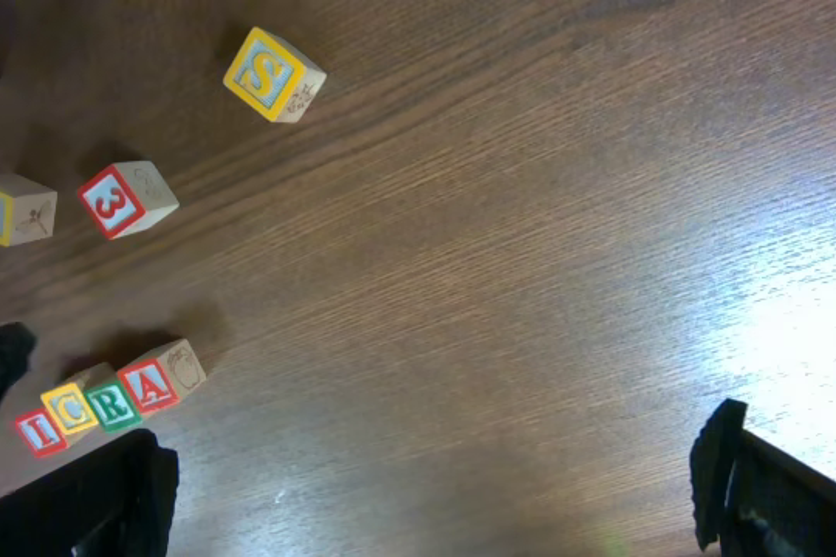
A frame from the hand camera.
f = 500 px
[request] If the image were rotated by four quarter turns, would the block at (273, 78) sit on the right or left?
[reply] left
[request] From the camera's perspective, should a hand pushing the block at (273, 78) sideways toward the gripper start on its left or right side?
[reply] left
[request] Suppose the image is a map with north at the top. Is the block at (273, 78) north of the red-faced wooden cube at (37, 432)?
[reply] yes
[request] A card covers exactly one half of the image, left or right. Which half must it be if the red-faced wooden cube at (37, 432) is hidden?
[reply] left
